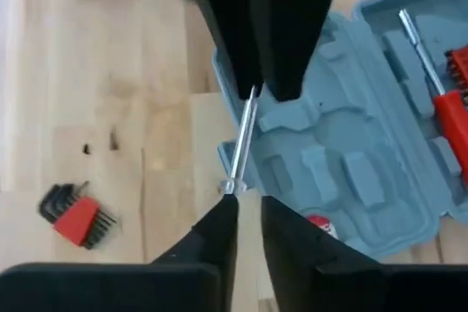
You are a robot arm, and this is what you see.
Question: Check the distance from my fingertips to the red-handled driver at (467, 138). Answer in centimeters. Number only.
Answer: 22.4

